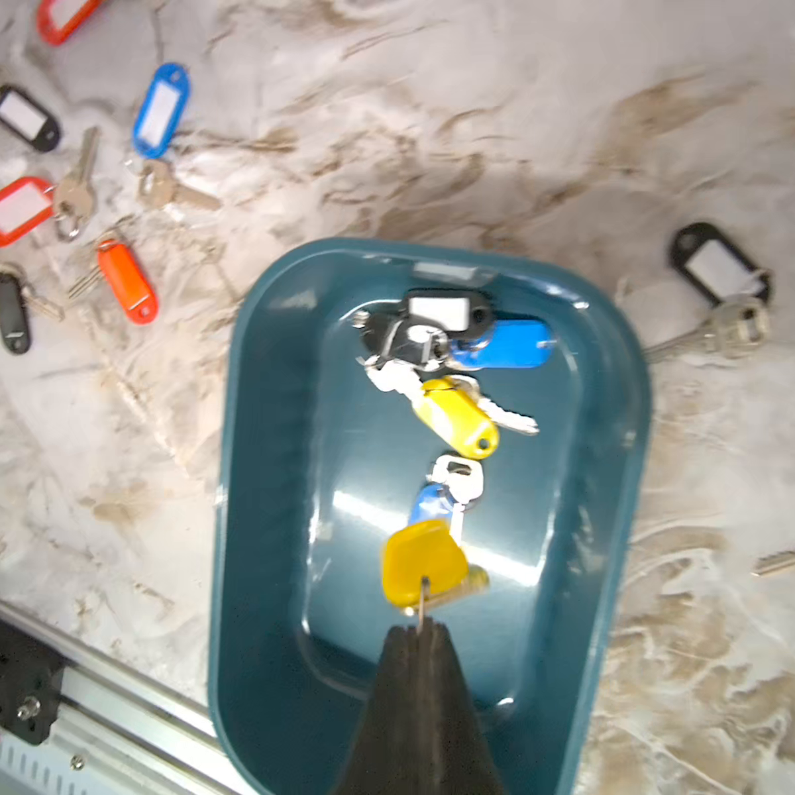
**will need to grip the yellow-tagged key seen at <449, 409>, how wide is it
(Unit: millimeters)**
24 mm

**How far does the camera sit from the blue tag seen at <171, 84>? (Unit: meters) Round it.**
0.24 m

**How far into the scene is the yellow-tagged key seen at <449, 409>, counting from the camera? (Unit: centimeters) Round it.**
22 cm

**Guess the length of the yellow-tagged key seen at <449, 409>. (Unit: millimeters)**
48 mm

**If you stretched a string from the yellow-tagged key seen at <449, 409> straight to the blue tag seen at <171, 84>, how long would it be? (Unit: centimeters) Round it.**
22 cm

